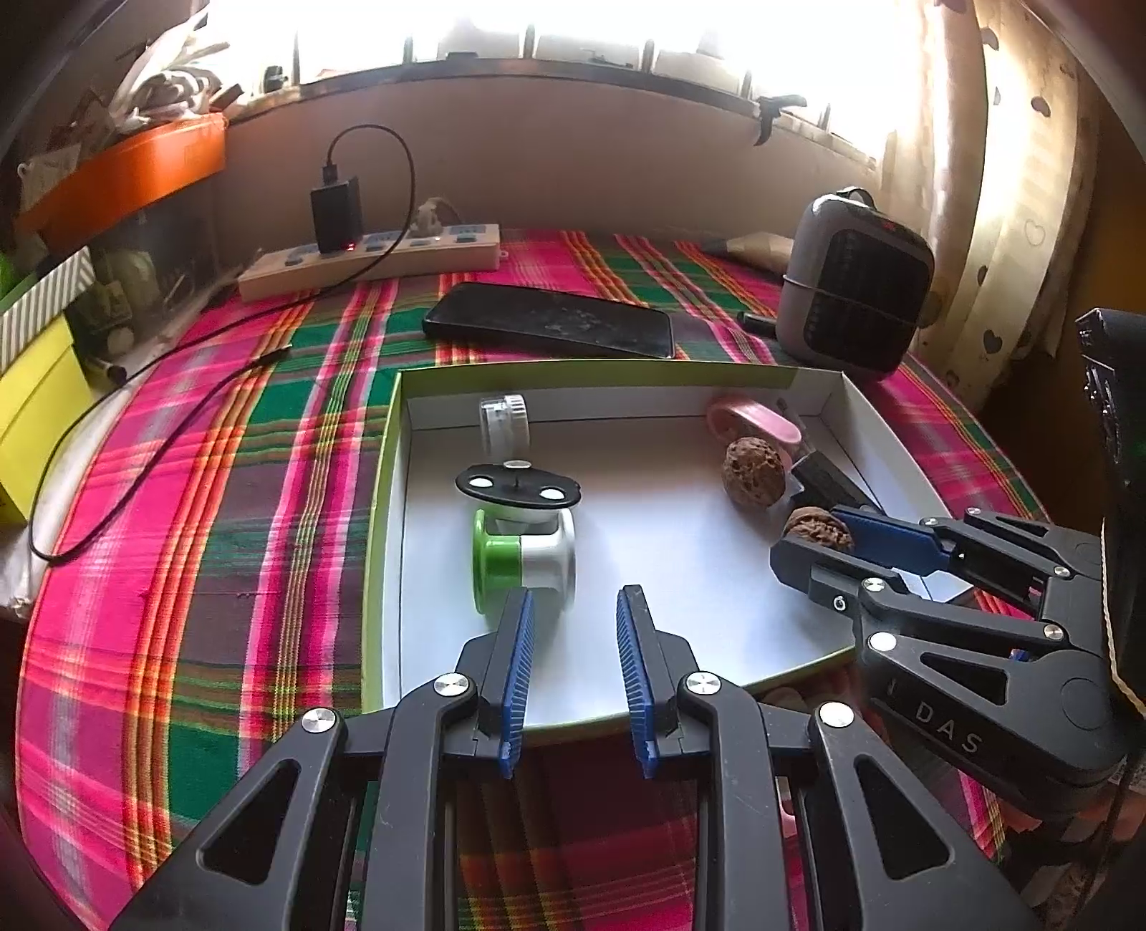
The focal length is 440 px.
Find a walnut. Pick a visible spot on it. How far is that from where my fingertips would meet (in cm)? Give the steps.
Where the fingertips would meet: at (572, 602), depth ≈ 13.1 cm
Walnut: at (753, 463), depth ≈ 17.9 cm
Forward = object depth - fingertip depth = 17.9 - 13.1 = 4.8 cm
Right of the fingertips ≈ 7.7 cm
Down from the fingertips ≈ -4.5 cm
Distance = √(forward² + right² + down²) = √(4.8² + 7.7² + (-4.5)²) = 10.1 cm
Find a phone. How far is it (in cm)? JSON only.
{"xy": [495, 315], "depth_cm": 27.0}
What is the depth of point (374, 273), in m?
0.330
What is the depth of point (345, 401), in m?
0.217
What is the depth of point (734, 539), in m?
0.180
